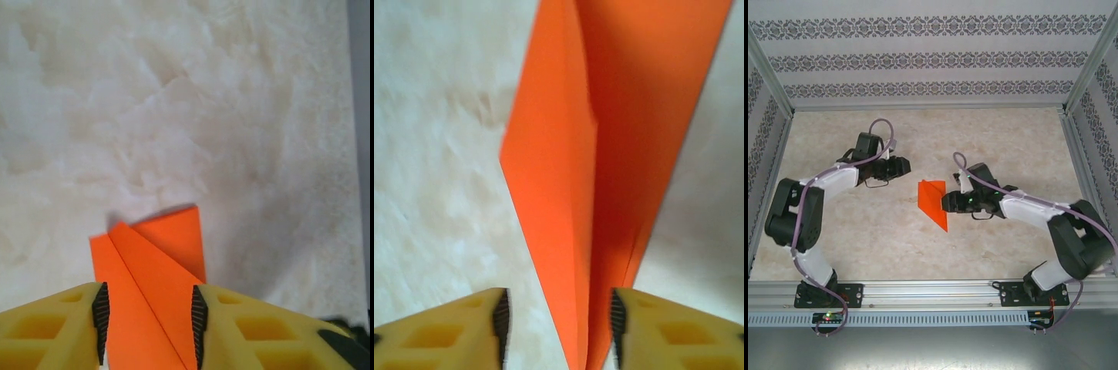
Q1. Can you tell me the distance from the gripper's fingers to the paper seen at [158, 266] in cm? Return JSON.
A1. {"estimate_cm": 9.7}

